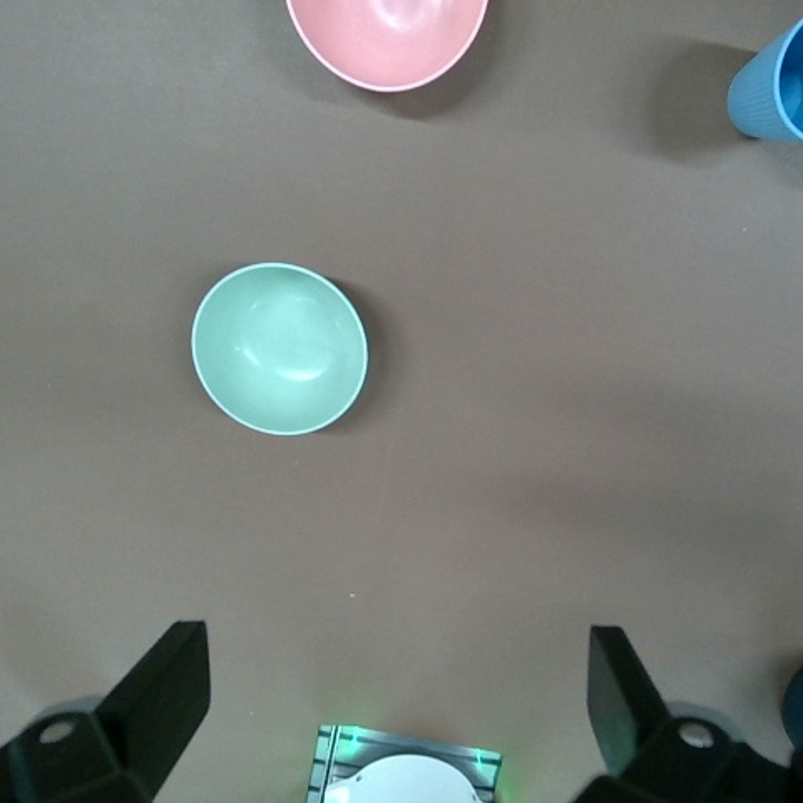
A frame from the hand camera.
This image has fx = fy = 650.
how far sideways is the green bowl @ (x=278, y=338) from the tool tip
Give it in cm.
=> It's 12.6cm to the left.
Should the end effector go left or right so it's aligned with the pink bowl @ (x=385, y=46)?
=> Left, I think.
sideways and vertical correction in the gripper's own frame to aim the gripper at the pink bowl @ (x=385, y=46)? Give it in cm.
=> It's 3.1cm to the left and 28.1cm up.
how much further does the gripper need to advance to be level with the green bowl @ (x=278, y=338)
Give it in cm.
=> About 38.8cm, forward only.
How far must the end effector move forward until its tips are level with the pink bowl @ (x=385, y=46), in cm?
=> 33.4cm in the pointing direction.
